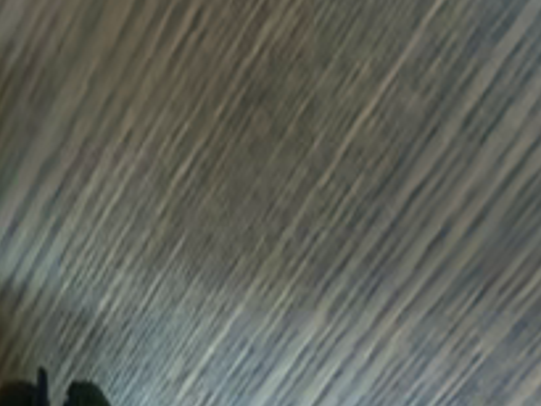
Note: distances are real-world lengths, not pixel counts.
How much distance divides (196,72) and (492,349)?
0.054 metres

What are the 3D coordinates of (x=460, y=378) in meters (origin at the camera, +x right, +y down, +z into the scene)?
(0.024, 0.023, 0.127)

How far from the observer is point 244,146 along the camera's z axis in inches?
4.55

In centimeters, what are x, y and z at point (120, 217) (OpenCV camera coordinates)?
(-2.0, 0.2, 11.7)

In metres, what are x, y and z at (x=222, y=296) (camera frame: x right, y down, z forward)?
(-0.007, 0.013, 0.121)

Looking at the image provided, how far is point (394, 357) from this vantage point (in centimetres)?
12.6

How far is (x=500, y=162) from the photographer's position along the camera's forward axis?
119 mm

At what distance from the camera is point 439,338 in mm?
125

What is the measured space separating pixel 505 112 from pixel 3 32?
2.55 inches

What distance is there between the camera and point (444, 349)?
0.126m

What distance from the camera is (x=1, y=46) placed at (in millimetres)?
109

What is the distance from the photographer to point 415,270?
4.82 inches

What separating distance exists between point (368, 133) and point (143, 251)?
3.3 cm

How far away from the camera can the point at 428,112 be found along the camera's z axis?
0.382 ft

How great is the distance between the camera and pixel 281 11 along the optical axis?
0.364 feet

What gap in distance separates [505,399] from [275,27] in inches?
2.32
